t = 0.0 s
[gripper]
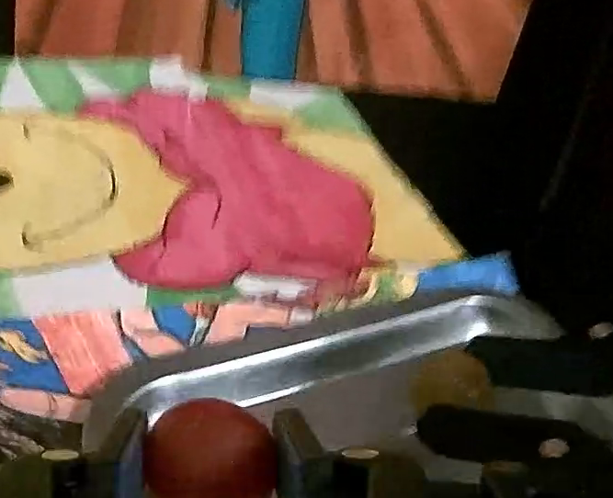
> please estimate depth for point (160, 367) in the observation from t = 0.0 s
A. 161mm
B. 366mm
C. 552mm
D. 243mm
D
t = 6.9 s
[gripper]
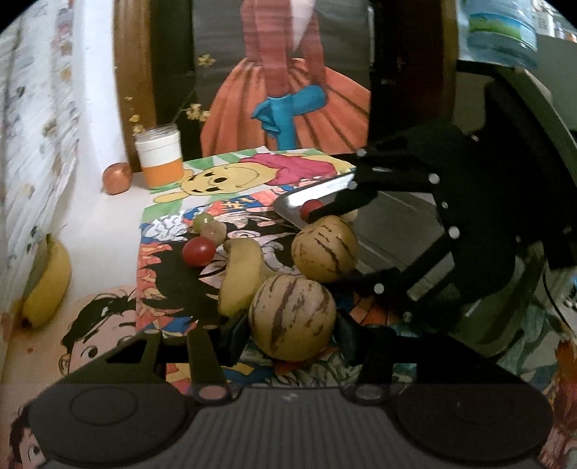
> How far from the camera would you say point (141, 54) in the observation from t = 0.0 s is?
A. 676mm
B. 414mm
A
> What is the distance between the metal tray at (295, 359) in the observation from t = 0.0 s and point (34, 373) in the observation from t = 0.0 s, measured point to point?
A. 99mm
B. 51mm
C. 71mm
A
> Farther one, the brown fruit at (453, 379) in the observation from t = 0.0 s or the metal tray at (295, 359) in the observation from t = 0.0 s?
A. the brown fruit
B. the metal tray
B
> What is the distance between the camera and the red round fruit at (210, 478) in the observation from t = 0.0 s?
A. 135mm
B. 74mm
A
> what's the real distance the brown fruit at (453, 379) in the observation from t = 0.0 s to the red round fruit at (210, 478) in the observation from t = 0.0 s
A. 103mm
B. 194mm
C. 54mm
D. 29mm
A
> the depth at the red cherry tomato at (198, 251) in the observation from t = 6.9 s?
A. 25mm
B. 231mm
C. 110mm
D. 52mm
B
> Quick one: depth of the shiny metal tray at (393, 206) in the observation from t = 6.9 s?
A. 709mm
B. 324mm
B
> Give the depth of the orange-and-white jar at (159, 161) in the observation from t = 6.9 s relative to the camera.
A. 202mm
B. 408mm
B
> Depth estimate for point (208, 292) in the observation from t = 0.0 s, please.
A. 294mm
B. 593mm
A
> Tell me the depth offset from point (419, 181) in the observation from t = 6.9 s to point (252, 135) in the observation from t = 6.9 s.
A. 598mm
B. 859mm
A
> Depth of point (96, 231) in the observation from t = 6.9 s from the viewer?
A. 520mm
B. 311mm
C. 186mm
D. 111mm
B
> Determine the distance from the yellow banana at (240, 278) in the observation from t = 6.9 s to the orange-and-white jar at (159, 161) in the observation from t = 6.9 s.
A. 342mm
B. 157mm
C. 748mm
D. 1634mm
A
